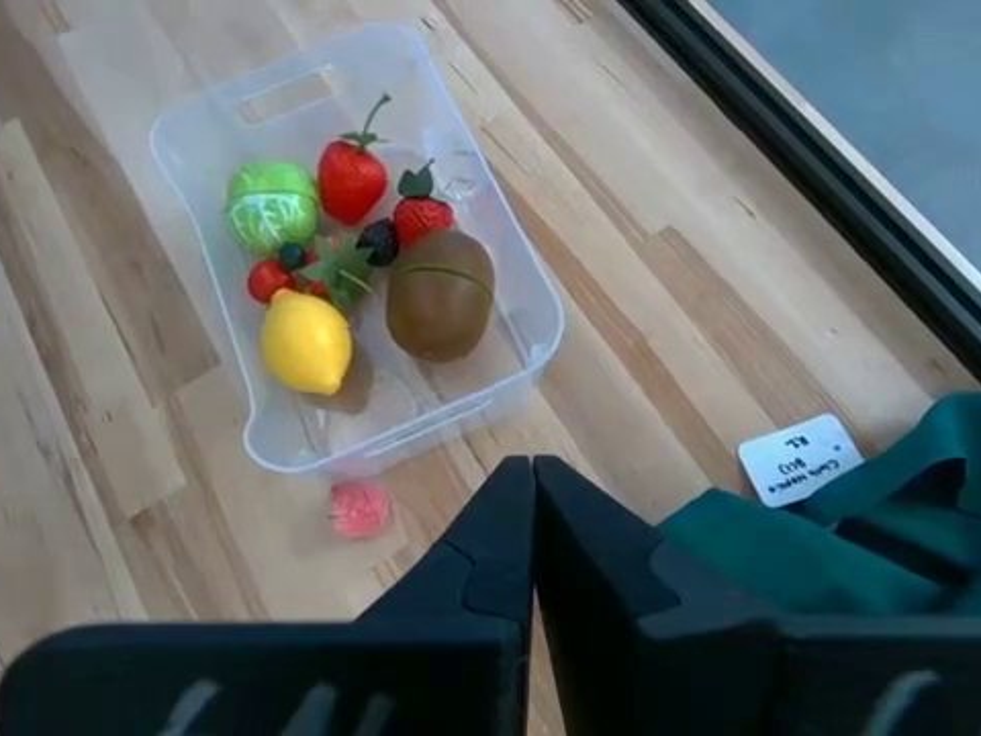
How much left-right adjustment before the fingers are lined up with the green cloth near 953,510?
0.223 meters right
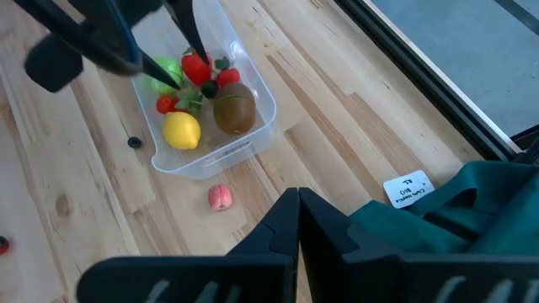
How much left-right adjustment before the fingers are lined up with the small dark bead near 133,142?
0.203 meters left
